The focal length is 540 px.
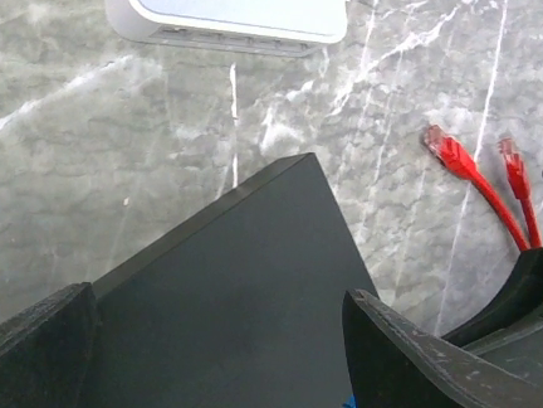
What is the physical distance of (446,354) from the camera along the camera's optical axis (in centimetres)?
9.8

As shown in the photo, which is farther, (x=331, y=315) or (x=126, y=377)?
(x=331, y=315)

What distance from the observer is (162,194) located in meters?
0.212

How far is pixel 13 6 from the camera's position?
18.4cm

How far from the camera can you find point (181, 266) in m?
0.187

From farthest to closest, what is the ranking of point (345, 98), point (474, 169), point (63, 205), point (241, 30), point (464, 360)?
point (474, 169), point (345, 98), point (241, 30), point (63, 205), point (464, 360)

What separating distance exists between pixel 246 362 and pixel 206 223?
0.054m

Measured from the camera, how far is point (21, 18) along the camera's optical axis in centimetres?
18.5

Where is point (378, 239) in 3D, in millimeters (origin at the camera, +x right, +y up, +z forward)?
(55, -19, 283)

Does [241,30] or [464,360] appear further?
[241,30]

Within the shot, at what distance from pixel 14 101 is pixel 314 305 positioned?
136mm

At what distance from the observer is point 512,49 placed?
0.369m

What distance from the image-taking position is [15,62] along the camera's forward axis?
7.20 inches

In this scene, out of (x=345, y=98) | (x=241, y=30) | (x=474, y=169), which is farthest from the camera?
(x=474, y=169)

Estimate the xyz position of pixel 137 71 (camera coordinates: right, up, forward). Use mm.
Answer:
(-52, 51, 210)

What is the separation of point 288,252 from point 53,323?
11.5cm

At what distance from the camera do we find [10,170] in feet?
0.588

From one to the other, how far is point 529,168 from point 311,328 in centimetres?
23.1

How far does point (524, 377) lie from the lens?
23.6 centimetres

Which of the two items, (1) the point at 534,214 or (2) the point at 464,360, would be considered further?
(1) the point at 534,214

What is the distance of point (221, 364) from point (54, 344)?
0.088 m

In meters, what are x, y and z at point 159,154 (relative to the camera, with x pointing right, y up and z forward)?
(-0.044, 0.019, 0.213)
